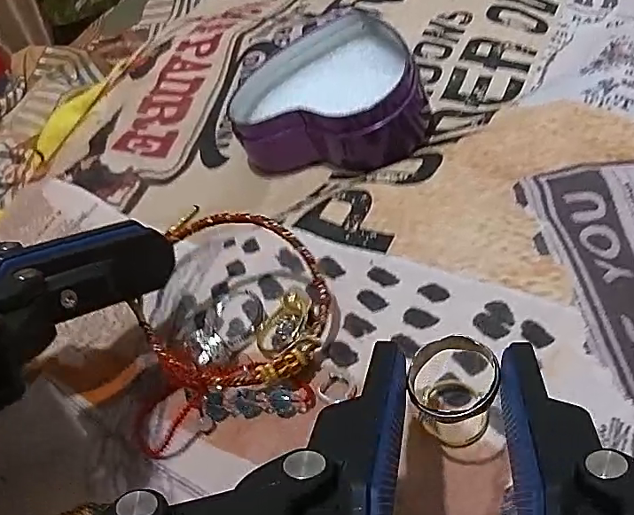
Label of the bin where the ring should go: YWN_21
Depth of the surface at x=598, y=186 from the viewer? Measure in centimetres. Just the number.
18.9
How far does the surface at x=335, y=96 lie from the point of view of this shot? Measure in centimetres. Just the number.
26.5
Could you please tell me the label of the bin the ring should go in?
The label is YWN_21.
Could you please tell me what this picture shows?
It shows a robotic gripper holding a ring above a printed fabric, with some jewelry and an open purple tin nearby.
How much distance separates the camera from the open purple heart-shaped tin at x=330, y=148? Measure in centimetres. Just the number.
26.0
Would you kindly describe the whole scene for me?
A cloth printed with large lettering and dark patches covers the surface, and an open purple tin with a white interior sits toward the back. A red and gold braided bracelet, some beads and other small pieces of jewelry lie on the cloth. In the foreground, black and blue gripper jaws hold a ring, and another black and blue gripper part reaches in from the left.
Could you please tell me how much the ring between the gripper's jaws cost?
I'm sorry, but the photo can't tell me what the ring cost.
